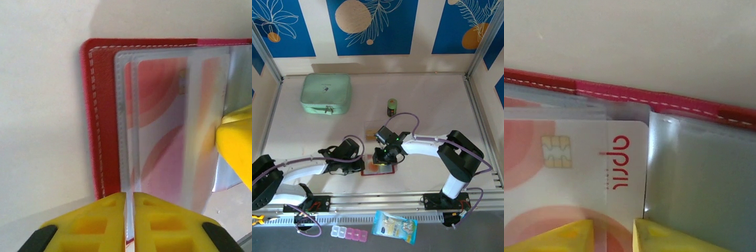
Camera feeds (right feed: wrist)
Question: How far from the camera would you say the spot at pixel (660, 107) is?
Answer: 7.4 centimeters

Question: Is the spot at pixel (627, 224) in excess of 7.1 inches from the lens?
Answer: nope

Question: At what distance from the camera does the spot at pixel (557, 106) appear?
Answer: 8.9 centimeters

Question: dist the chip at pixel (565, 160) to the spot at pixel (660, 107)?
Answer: 3.3 centimeters

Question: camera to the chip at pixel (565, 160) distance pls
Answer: 8.0 centimeters

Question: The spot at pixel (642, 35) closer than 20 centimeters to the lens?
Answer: yep

